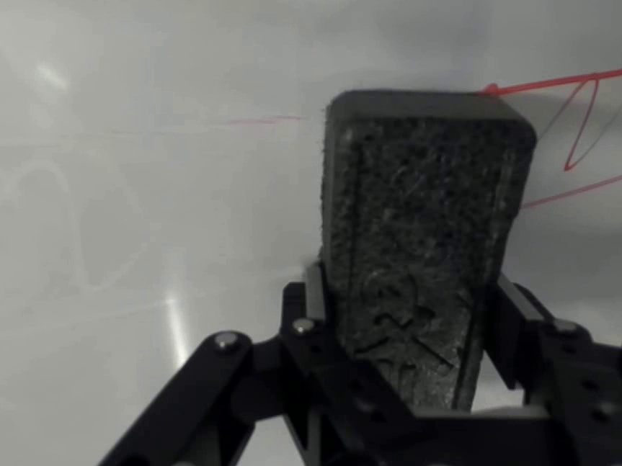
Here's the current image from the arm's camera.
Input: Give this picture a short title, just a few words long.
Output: Robot Wiping a Whiteboard
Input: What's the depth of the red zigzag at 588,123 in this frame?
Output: 18.9 cm
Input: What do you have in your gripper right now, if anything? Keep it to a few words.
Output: A black whiteboard eraser
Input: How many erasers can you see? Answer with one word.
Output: One
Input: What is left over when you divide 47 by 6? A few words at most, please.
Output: A remainder of 5
